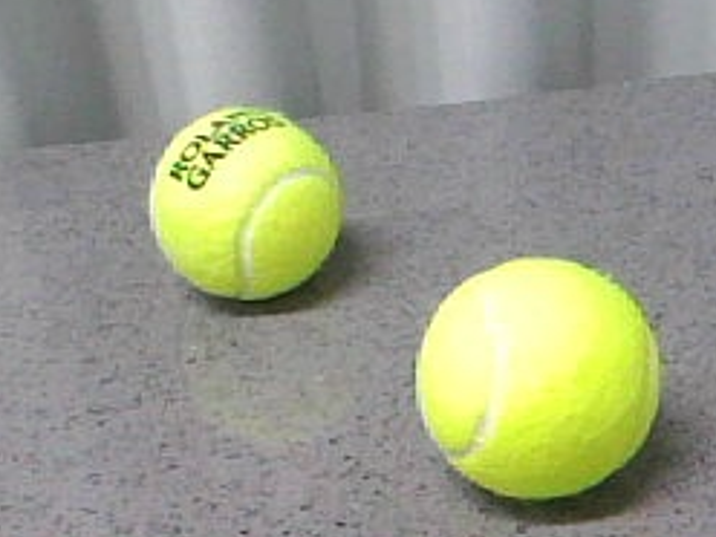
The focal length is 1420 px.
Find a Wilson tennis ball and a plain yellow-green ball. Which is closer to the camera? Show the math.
Wilson tennis ball: at (249, 189), depth ≈ 47.7 cm
Plain yellow-green ball: at (538, 356), depth ≈ 36.7 cm
Depths: 36.7 < 47.7
Closer: plain yellow-green ball
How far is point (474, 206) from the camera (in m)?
0.562
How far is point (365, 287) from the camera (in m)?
0.515
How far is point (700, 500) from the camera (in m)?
0.394
